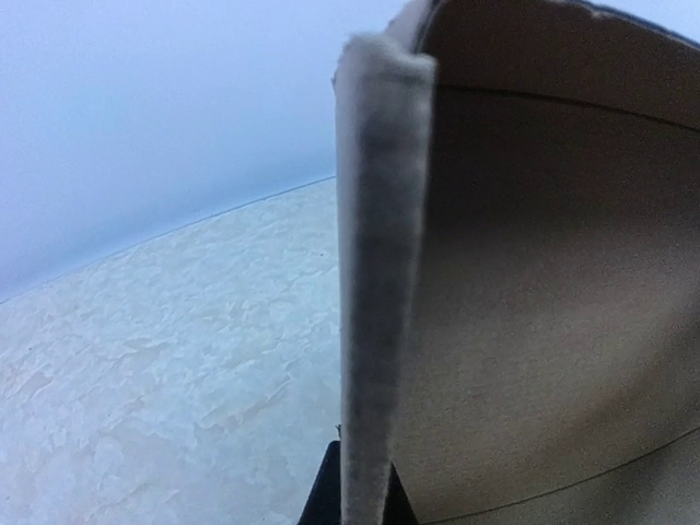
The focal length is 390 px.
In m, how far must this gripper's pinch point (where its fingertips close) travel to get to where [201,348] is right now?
0.24

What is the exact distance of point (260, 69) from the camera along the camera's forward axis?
0.50 metres

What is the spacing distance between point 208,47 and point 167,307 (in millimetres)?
349

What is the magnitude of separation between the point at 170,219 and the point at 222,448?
388 millimetres

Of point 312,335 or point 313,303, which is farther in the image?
point 313,303

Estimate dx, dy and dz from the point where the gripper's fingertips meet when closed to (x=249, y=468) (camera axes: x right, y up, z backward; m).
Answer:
(-0.064, -0.076, -0.117)

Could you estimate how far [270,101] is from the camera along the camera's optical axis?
536 millimetres

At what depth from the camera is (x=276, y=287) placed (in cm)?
37.3

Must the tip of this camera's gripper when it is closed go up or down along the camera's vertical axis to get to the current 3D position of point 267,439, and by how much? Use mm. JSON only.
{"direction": "down", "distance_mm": 64}

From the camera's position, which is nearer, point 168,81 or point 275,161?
point 168,81

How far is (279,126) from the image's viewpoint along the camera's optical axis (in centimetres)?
56.3

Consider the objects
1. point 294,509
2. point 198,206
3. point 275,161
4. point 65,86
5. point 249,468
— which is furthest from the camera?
point 275,161

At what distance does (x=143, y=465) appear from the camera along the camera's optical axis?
0.20 meters

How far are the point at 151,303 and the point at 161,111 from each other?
263 millimetres

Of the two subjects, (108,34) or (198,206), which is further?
(198,206)

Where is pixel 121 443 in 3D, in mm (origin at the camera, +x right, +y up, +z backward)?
(-161, -126, -218)

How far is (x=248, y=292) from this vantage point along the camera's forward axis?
1.199ft

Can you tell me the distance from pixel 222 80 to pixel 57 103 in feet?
0.75

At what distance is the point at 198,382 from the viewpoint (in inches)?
10.66

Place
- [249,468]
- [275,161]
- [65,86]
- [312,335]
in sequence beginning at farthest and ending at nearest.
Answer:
[275,161] → [65,86] → [312,335] → [249,468]

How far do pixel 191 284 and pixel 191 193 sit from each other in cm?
19.8

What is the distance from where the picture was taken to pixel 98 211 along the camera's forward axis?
441 millimetres

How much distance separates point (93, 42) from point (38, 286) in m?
0.32

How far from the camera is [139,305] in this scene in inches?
13.81

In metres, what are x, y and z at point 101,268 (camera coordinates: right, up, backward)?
(-0.311, -0.006, -0.412)

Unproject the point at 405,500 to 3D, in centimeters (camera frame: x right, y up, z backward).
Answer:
(1.0, -4.6, -6.5)
